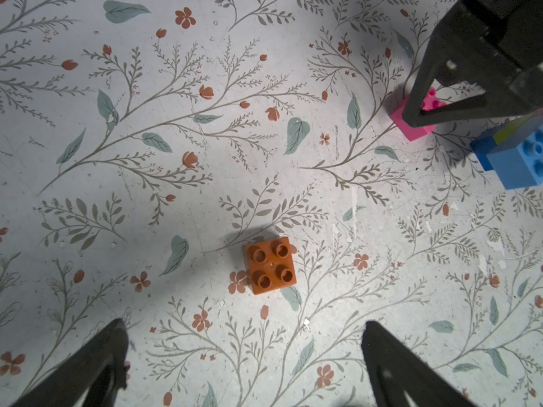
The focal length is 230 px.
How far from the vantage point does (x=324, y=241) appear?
19.2 cm

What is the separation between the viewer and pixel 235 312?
16.5 cm

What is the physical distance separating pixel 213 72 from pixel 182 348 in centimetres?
19.5

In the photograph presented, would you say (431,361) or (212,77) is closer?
(212,77)

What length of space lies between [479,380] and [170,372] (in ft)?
0.869

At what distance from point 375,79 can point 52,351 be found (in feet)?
1.050

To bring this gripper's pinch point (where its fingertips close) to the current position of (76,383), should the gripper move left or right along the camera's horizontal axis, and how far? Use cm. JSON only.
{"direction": "left", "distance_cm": 4.8}

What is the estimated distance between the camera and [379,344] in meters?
0.087

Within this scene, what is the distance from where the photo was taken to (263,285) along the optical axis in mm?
152

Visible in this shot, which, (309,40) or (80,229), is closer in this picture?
(80,229)

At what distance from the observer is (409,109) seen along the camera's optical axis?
0.631 feet

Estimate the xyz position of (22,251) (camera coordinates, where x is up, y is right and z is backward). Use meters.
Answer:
(-0.029, -0.159, -0.132)

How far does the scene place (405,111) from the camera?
0.645 ft

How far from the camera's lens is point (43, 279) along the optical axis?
0.438 ft

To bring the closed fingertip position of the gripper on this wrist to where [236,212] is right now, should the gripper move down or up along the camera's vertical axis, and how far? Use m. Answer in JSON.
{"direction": "up", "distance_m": 0.044}

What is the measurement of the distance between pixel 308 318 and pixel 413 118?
17.3 centimetres

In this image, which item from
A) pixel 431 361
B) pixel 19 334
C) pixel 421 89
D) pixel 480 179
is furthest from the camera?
pixel 480 179

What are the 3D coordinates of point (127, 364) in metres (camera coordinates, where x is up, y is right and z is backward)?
(-0.100, -0.095, -0.142)

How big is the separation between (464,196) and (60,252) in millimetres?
342

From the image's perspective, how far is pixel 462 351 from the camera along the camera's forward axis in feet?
0.714

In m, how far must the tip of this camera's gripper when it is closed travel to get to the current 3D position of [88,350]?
0.058

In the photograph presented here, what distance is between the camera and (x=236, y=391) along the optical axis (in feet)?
0.525

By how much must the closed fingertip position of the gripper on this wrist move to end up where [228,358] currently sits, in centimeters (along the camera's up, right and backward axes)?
(-5.3, -2.3, -6.6)

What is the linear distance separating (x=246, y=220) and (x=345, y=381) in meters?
0.141

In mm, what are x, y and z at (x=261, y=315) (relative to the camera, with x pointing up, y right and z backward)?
(-79, -8, -171)

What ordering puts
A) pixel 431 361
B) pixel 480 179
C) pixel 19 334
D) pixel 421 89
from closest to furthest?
pixel 19 334
pixel 421 89
pixel 431 361
pixel 480 179

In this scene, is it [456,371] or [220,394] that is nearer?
[220,394]
